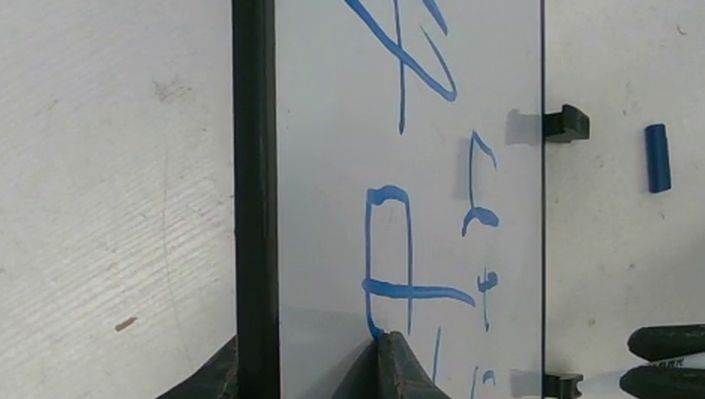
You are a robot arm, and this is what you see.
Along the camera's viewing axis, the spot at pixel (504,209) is 11 inches out.
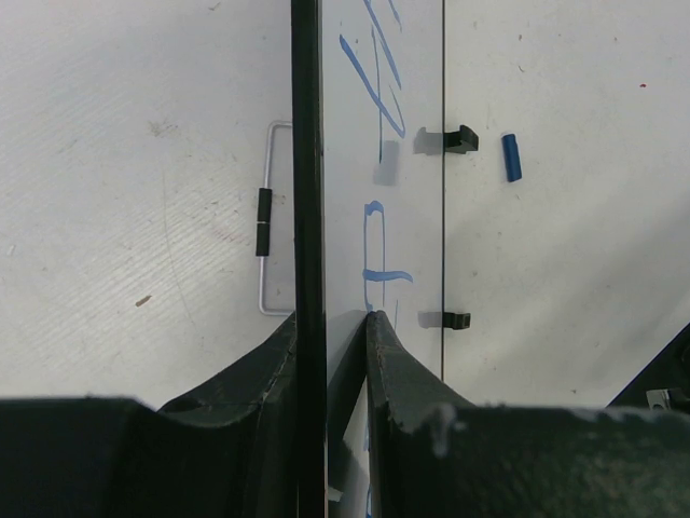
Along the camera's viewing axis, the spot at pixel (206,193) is 14 inches out.
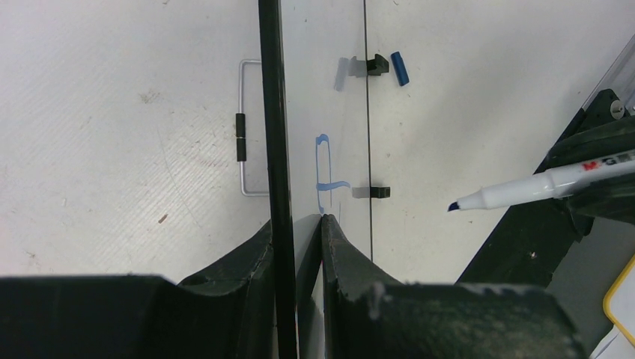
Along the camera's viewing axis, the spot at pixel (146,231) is 14 inches out.
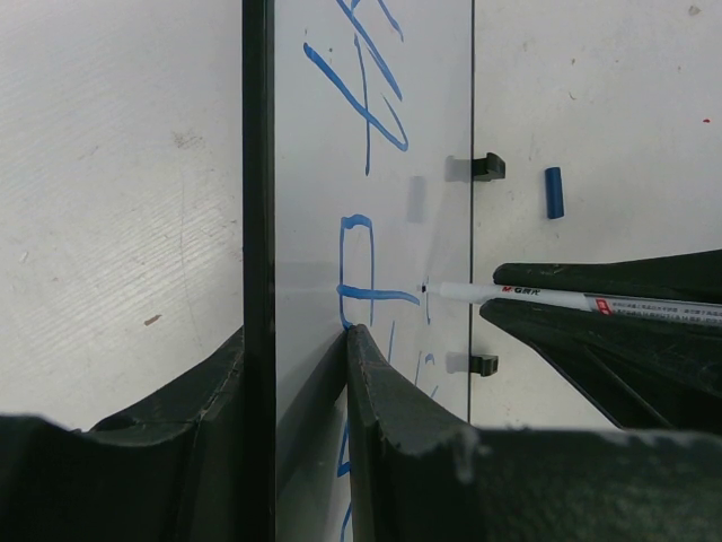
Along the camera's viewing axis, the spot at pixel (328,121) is 5 inches out.
